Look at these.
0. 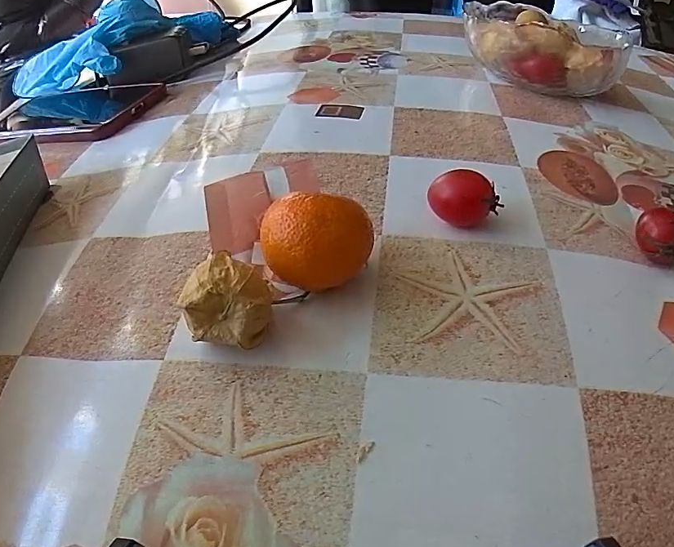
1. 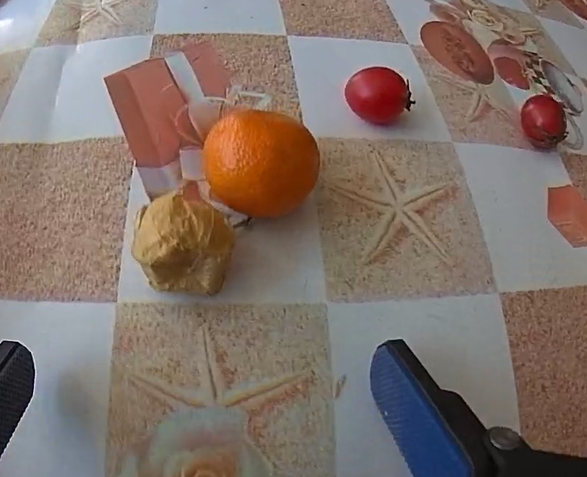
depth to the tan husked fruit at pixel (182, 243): 4 in
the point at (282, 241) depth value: 6 in
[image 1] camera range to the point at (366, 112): 7 in
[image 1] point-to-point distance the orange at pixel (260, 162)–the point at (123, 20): 5 in
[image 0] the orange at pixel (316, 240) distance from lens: 6 in
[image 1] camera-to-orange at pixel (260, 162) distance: 5 in
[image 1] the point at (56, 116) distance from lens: 6 in
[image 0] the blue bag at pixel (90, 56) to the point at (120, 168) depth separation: 3 in
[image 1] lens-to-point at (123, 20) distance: 8 in
